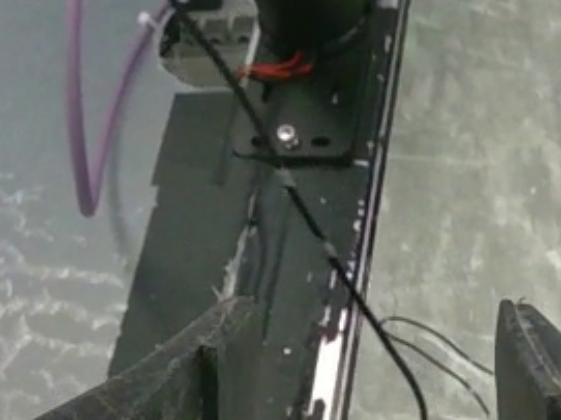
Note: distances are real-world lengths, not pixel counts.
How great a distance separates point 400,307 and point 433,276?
24mm

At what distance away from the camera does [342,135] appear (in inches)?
19.66

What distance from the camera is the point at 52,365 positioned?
0.48m

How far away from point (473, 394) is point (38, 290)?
9.45 inches

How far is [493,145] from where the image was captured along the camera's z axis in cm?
48.1

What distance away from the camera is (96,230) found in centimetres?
51.6

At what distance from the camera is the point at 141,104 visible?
1.824 ft

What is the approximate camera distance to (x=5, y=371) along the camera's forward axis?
19.03 inches

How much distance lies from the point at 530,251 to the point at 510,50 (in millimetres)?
135

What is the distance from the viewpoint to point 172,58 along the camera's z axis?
56.7cm

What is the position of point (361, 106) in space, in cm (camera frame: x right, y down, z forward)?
(4.7, -5.9, 51.1)

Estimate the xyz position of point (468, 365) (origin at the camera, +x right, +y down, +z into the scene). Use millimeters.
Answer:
(91, 74, 421)

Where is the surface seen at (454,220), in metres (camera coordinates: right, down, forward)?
(0.092, 0.005, 0.464)

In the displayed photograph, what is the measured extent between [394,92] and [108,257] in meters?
0.18

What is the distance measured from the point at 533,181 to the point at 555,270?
0.05 m

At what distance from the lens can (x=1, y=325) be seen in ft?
1.64

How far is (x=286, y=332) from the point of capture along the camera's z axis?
1.491 ft
